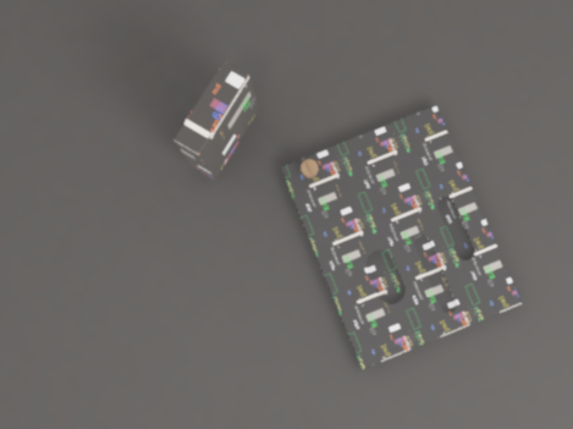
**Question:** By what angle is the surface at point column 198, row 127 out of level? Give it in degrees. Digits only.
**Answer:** 0

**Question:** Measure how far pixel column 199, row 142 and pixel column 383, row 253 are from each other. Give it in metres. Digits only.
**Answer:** 0.20

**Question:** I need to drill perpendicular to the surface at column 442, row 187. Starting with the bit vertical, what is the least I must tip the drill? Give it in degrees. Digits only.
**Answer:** 0

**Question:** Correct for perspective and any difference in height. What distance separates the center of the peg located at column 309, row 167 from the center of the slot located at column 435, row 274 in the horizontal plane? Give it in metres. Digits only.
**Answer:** 0.15

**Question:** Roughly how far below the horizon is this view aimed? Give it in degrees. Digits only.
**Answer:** 80

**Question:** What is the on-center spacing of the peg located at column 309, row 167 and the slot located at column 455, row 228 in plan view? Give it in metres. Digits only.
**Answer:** 0.15

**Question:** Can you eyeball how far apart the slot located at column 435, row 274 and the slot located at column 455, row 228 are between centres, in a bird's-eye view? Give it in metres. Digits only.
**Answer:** 0.05

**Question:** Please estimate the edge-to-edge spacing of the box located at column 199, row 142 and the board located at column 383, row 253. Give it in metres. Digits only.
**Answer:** 0.05

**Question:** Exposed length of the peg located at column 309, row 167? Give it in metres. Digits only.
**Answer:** 0.01

